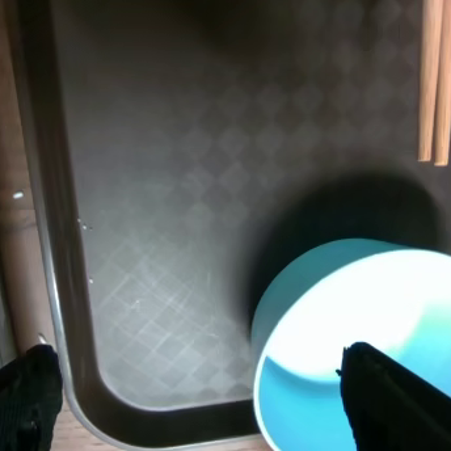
how much do i slide the jaws over and up or down so they're lined up on the brown serving tray @ column 218, row 92
I'd say 1.0 centimeters to the right and 3.8 centimeters up.
How should I move, left or right, to get my gripper in line with the light-blue cup @ column 391, row 295?
The light-blue cup @ column 391, row 295? right.
how far is the light-blue cup @ column 391, row 295 in front of gripper along the direction its pointing
Around 12.1 centimeters to go.
